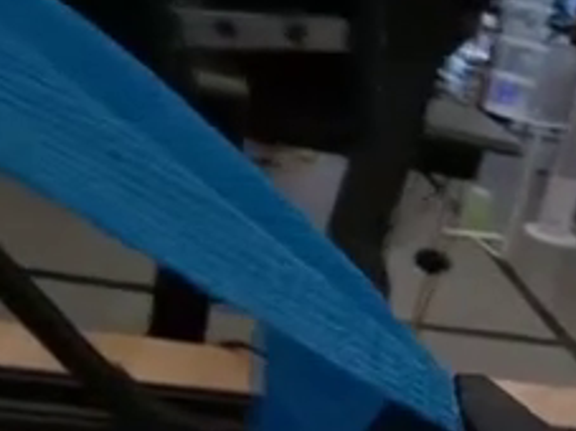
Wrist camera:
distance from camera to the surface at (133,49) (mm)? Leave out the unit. 231
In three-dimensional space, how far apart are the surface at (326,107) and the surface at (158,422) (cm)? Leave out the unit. 44.0
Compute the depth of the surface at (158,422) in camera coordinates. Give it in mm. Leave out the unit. 635
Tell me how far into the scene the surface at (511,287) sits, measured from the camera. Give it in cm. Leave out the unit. 353.2
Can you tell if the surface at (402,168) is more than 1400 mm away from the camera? No
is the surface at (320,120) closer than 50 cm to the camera Yes
